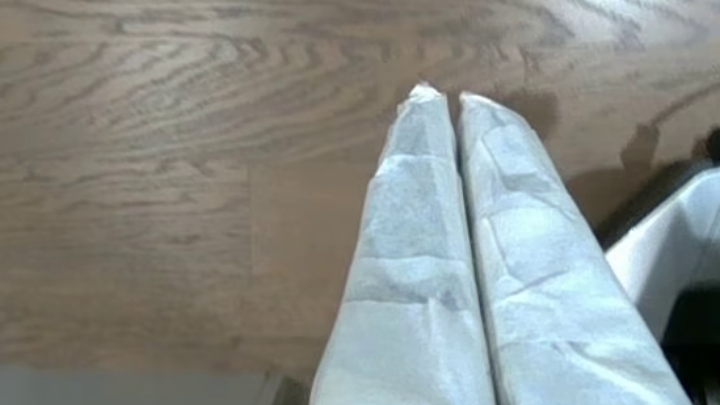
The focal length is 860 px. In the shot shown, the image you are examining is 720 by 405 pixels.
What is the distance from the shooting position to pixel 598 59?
91.0 centimetres

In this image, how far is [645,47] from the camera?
35.63 inches

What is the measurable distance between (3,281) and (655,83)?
772 millimetres

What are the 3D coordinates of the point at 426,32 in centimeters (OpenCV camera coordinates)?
(7.2, -18.5, 91.6)

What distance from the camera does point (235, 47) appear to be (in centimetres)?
93.2

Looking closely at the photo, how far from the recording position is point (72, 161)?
3.171 ft

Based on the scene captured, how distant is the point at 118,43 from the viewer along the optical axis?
93.9 cm

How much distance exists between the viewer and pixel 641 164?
92.8 centimetres

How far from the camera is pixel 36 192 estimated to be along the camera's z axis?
97.6 cm

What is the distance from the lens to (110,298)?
99.3cm

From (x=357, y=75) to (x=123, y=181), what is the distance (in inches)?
11.47

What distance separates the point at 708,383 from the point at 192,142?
22.92 inches

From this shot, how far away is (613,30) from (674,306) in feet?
1.108

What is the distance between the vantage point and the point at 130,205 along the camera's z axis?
3.190ft

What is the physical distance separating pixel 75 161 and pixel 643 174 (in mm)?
635

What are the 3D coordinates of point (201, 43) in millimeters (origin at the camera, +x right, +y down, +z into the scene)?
(-176, -175, 933)

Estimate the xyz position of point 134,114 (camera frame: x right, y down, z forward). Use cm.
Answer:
(-25.3, -9.9, 95.2)
